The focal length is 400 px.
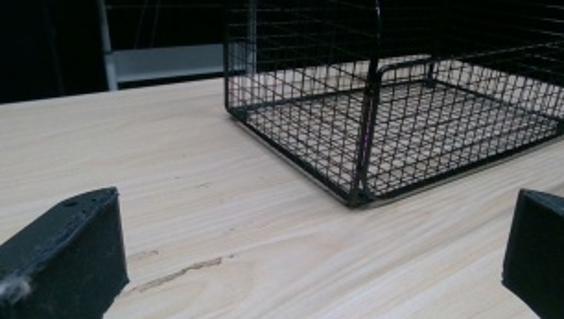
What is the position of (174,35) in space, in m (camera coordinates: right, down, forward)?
(-0.602, -0.687, 2.253)

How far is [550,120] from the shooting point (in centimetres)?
45.3

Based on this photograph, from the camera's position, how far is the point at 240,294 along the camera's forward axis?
207 mm

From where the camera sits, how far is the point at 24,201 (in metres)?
0.272

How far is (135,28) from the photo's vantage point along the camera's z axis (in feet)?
7.011

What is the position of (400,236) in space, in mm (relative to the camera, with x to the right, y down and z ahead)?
(77, 50, 257)

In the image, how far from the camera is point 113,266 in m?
0.082

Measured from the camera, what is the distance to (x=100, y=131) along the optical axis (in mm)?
380

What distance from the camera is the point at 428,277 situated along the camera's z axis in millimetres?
224

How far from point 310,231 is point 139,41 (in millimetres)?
2180

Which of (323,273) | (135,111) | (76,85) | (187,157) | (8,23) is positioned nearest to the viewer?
(323,273)

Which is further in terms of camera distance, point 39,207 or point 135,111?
point 135,111

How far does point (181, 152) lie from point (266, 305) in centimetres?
18.8

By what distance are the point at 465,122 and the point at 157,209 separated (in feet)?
1.131

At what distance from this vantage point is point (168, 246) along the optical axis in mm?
239

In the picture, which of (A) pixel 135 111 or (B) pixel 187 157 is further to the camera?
(A) pixel 135 111

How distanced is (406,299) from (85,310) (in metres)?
0.176
